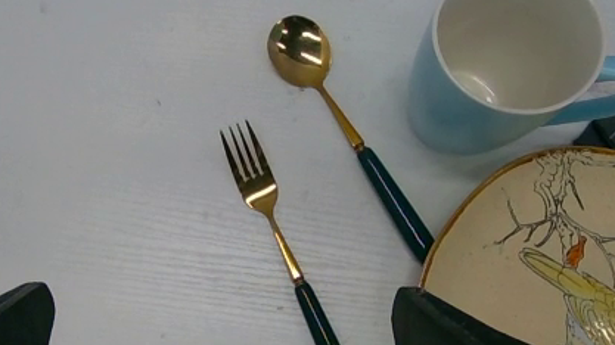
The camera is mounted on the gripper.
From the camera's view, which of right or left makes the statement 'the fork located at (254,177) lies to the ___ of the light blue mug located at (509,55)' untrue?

right

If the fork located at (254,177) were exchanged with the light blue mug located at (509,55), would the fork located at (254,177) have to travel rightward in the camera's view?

yes

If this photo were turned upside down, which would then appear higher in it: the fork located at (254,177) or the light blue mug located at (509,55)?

the fork

